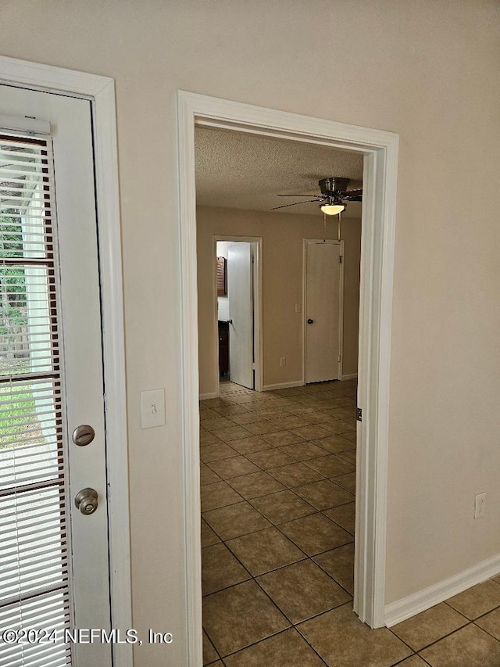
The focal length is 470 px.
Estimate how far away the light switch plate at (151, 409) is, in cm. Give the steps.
Endpoints: (152, 389), (153, 428)
Real size ≈ 12.6 cm
Size in pixels = sqrt((153 - 152)^2 + (428 - 389)^2) = 39 px
Depth = focal length * real size / size in pixels = 470 * 12.6 / 39 = 151.8 cm
